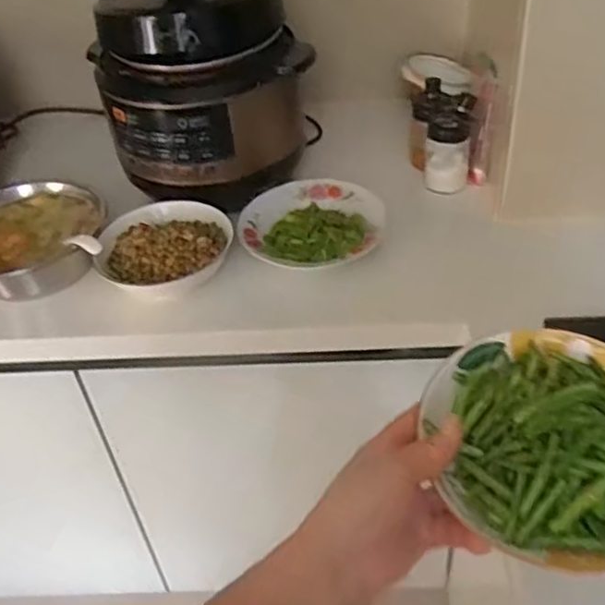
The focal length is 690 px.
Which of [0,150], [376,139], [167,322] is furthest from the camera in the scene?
[376,139]

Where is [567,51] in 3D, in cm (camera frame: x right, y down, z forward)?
(36.5, -34.6, 92.5)

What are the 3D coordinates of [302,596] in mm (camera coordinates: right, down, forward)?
(0, 161, 389)

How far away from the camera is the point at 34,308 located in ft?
3.118

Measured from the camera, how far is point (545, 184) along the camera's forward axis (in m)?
1.007

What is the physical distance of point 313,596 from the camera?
391 mm

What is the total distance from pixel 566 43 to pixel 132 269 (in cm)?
65.5

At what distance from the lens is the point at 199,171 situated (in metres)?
0.931

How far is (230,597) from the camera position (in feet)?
1.277

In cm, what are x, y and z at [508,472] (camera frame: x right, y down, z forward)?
(13.4, 11.0, 44.7)

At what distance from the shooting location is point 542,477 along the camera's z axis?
0.426 m

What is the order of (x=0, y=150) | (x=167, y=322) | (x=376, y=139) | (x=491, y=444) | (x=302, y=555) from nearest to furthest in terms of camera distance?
1. (x=302, y=555)
2. (x=491, y=444)
3. (x=167, y=322)
4. (x=0, y=150)
5. (x=376, y=139)

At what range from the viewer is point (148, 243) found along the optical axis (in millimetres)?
886

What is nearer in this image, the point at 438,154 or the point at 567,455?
the point at 567,455

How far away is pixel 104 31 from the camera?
91.2 centimetres

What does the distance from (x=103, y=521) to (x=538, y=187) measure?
46.79 inches

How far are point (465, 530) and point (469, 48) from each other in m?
0.976

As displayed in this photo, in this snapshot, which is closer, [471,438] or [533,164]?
[471,438]

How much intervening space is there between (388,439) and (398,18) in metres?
0.992

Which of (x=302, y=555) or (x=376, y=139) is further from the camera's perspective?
(x=376, y=139)

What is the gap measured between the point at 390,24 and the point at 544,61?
0.401 m

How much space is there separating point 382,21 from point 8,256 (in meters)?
0.773

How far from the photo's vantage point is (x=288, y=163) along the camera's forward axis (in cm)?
102.1
